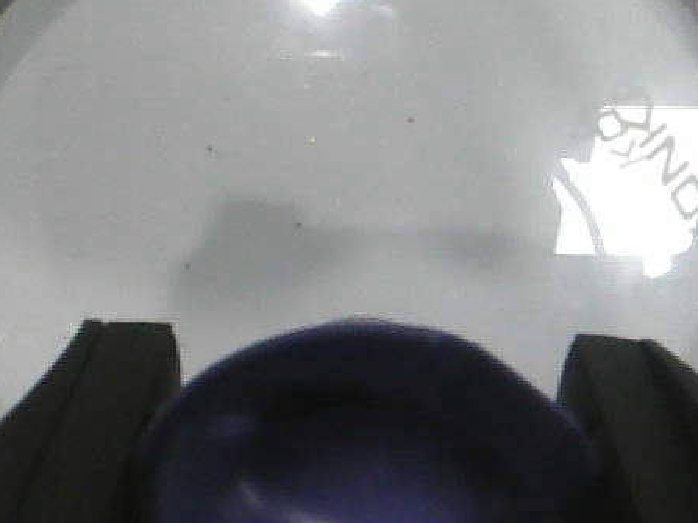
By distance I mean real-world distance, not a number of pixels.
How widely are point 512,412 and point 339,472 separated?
0.073ft

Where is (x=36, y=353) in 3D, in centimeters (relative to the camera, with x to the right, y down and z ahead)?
(-6.4, 1.9, 16.1)

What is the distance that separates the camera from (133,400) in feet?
0.30

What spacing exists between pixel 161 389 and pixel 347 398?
24 millimetres

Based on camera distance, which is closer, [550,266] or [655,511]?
[655,511]

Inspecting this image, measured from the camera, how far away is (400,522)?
0.10 meters

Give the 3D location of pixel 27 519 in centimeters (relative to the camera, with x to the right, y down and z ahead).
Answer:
(-3.0, 2.4, 7.4)

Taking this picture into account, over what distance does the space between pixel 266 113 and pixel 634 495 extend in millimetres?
88

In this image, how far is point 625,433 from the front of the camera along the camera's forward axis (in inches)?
3.57

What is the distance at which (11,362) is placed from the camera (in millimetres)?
161

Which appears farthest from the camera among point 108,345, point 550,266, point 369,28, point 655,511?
point 550,266

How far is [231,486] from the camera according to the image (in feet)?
0.31

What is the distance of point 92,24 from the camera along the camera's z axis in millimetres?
130

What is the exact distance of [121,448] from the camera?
84 millimetres

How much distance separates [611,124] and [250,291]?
77mm

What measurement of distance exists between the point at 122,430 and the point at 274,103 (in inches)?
2.74

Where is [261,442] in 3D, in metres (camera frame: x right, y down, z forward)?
(-0.010, 0.022, 0.094)

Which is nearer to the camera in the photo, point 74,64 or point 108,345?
point 108,345

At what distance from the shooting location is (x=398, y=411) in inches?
3.65

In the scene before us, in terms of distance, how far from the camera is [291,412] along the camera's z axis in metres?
0.09

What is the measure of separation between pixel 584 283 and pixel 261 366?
87mm

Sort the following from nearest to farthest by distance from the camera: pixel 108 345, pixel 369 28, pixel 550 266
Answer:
1. pixel 108 345
2. pixel 369 28
3. pixel 550 266
